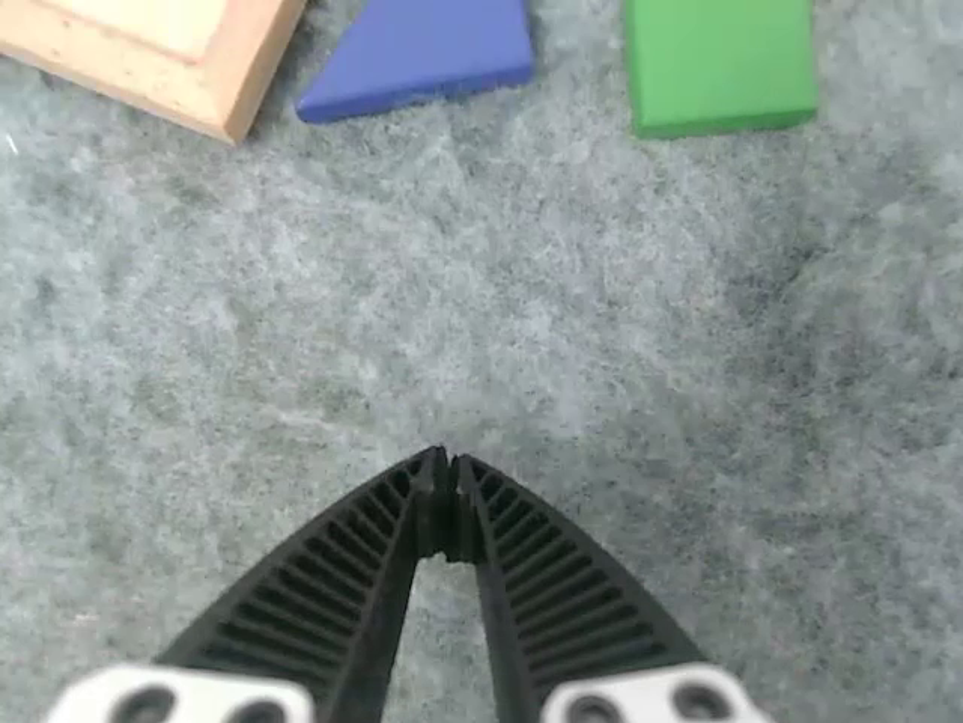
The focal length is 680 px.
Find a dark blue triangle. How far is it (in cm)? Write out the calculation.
Location: (425, 54)
Edge pixels: (326, 65), (530, 28)
Span in the image = √((530 - 326)² + (65 - 28)²) = 207 px
Physical span ≈ 4.1 cm
Distance = focal length · physical span / span in the image = 680 · 4.1 / 207 = 13.5 cm
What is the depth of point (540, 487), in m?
0.137
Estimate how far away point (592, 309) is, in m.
0.140
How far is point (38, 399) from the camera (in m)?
0.135
